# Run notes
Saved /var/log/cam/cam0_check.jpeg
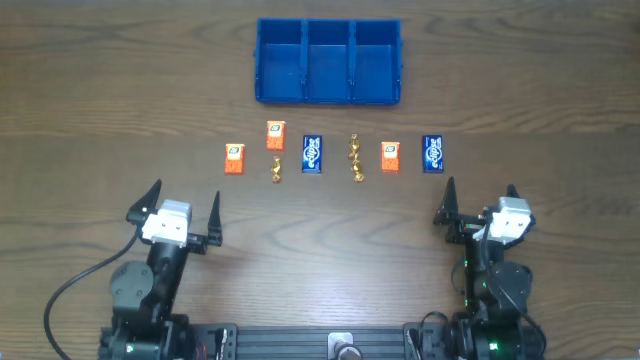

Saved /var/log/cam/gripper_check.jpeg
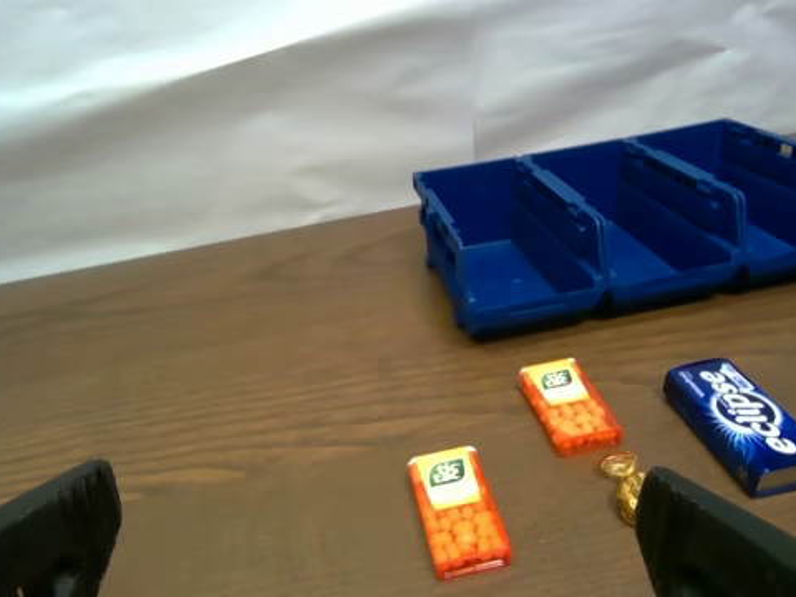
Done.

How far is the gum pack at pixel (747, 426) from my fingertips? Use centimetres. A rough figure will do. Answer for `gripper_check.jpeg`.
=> ~25 centimeters
